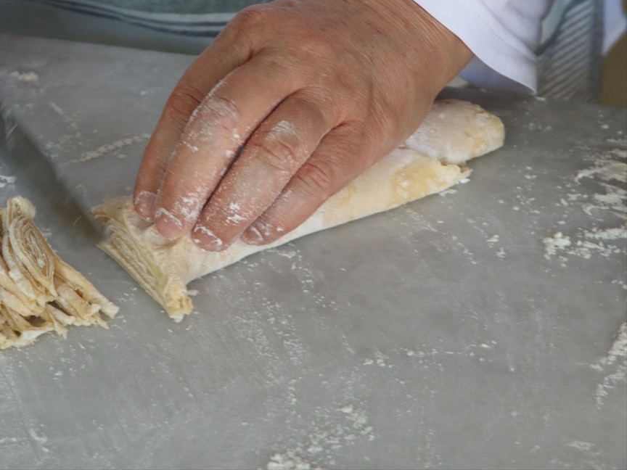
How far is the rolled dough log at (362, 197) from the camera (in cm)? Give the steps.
Endpoints: (107, 254), (505, 135)
Actual size: about 18.6 cm
Size in pixels = sqrt((505 - 107)^2 + (254 - 135)^2) = 415 px
Focal length: about 2080 px
Depth = focal length * actual size / size in pixels = 2080 * 18.6 / 415 = 93.2 cm
